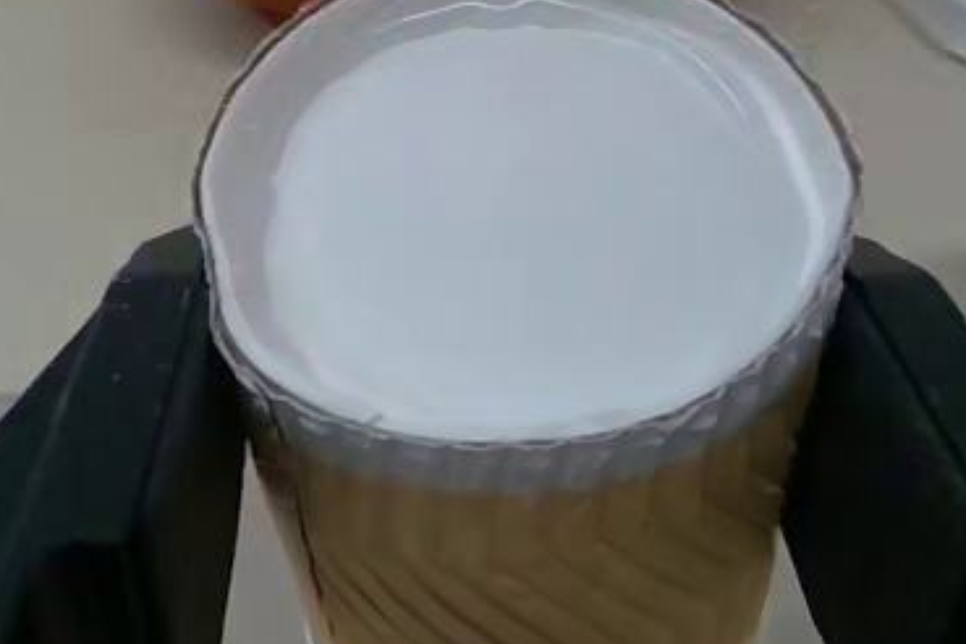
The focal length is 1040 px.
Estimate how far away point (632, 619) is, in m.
0.078
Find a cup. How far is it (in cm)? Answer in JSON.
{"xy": [527, 200], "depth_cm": 7.9}
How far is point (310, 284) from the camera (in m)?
0.074
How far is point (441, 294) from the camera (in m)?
0.073
